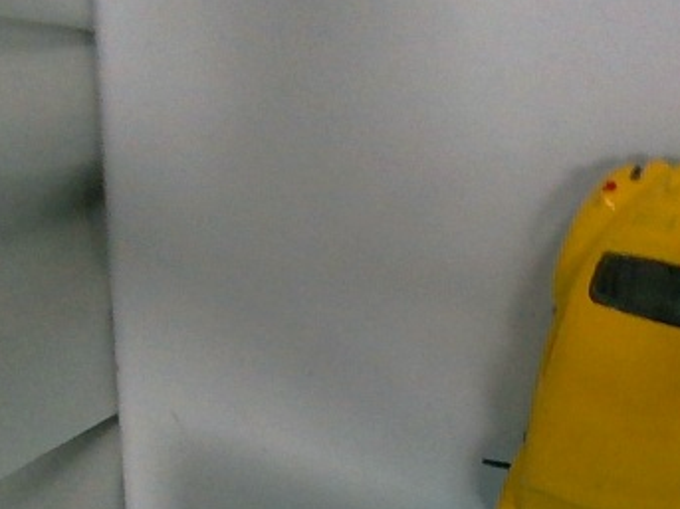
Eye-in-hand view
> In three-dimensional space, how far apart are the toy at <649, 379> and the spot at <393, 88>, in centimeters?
In the real scene, the toy at <649, 379> and the spot at <393, 88> are separated by 10 cm, point to point.
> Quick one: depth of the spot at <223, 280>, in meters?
Measured from the camera, the spot at <223, 280> is 0.24 m away.
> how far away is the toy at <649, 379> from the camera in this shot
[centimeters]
The toy at <649, 379> appears at a camera distance of 15 cm.
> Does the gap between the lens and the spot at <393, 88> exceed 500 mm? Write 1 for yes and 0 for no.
0
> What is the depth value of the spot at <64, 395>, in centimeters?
Looking through the camera, the spot at <64, 395> is about 25 cm away.
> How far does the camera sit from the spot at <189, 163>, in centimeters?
The spot at <189, 163> is at a depth of 24 cm.
